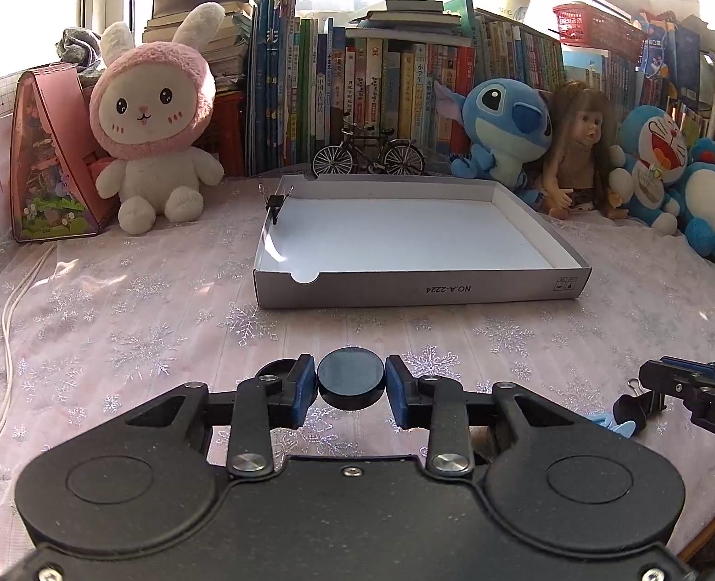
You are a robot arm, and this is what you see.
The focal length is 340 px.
What's the 3D distance the grey shallow box seen at (x=419, y=291) to the black binder clip seen at (x=275, y=203)? (Unit: m) No need to be exact. Digits only.

0.18

What's the 3D distance the model bicycle seen at (x=368, y=156) to the black round disc seen at (x=351, y=374)? (Unit: m) No need to be exact. Digits only.

0.46

What's the 3D distance the spot at pixel (x=249, y=18) to the spot at pixel (x=79, y=216)? (Unit: m) No need to be exact. Digits only.

0.38

What's the 3D distance the spot at pixel (x=565, y=347) to the spot at pixel (x=424, y=107)? (Unit: m) No need to be exact. Digits only.

0.45

What's the 3D distance the spot at pixel (x=201, y=270) to the spot at pixel (x=125, y=368)? (Unit: m) No need to be exact. Digits only.

0.12

Is the model bicycle seen at (x=368, y=156) in excess of 1 m from the lens?

No.

